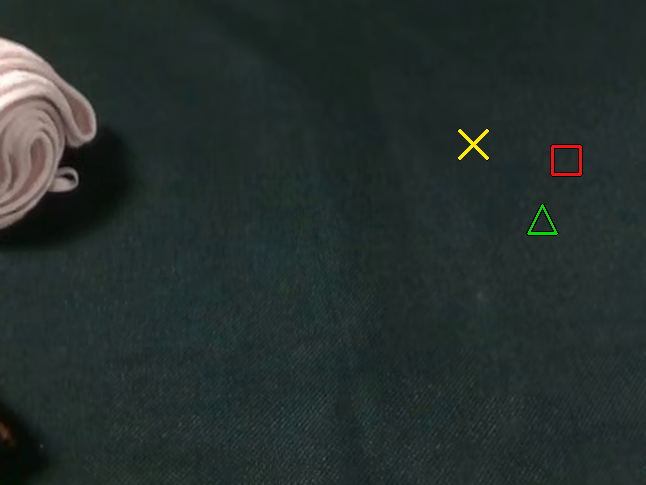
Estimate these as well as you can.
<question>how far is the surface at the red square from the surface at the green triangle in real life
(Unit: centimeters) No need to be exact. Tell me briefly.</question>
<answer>It comes to 5 cm.</answer>
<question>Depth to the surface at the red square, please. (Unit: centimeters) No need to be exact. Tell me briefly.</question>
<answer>It's 52 cm away.</answer>
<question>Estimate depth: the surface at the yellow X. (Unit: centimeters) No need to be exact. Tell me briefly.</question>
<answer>The depth is 52 cm.</answer>
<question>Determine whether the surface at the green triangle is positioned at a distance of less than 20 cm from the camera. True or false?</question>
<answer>False.</answer>
